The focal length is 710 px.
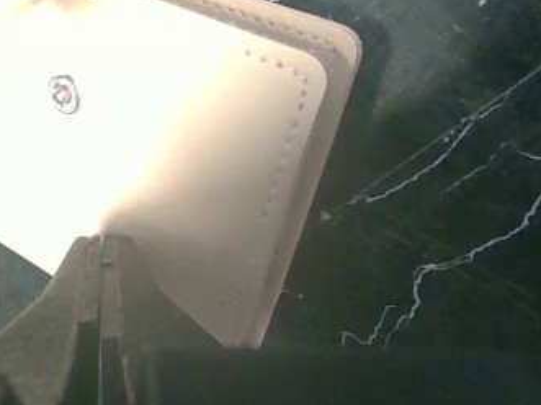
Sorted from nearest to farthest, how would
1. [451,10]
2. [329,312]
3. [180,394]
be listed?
[180,394] < [451,10] < [329,312]

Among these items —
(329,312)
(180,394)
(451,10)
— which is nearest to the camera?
(180,394)

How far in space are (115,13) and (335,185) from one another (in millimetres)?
54

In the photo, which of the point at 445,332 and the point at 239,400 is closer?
the point at 239,400

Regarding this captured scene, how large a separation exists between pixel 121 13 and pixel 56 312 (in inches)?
2.34

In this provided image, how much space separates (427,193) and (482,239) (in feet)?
0.039

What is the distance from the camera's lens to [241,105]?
12.4 cm

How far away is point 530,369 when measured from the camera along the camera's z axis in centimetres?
3.8

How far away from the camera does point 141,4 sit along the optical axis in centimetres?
12.6

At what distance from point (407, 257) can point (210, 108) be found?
4.7 centimetres

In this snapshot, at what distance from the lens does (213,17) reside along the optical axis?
12.5 cm

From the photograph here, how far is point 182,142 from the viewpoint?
13.2 centimetres

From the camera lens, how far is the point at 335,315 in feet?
0.496

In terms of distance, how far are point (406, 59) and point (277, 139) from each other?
2.7 centimetres

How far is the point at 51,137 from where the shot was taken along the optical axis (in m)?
0.148

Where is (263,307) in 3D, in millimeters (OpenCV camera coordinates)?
(-2, 20, 142)

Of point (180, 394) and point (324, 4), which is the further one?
point (324, 4)

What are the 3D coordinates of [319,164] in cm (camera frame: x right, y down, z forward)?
(0.8, -0.7, 13.4)

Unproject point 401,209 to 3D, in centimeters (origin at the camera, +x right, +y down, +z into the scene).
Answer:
(2.3, 0.1, 13.9)

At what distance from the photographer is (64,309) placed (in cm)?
9.9

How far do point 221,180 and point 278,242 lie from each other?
0.60 inches

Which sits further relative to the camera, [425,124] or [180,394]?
[425,124]

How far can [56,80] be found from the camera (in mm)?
141
